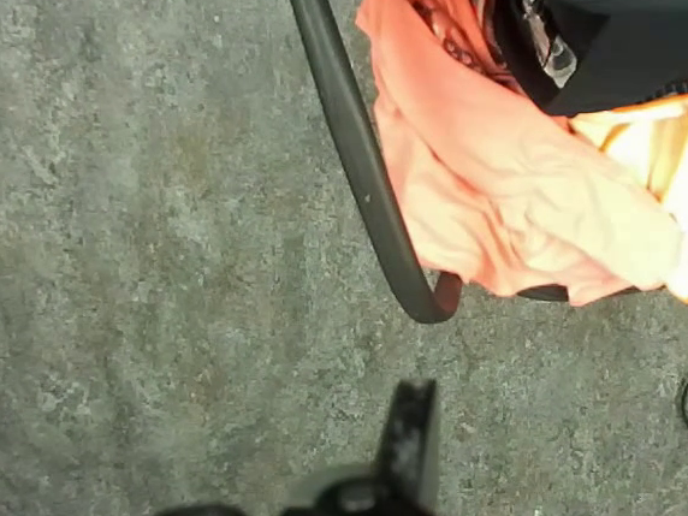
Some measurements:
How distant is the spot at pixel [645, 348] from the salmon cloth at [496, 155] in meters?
That's roughly 0.85 meters.
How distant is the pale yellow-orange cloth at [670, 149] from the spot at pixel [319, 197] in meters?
That's roughly 0.78 meters.
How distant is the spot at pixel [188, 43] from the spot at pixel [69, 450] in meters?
That's roughly 0.96 meters.
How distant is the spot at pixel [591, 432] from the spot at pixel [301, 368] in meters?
That's roughly 0.57 meters.
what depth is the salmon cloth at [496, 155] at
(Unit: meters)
The camera is 0.83 meters from the salmon cloth at [496, 155].
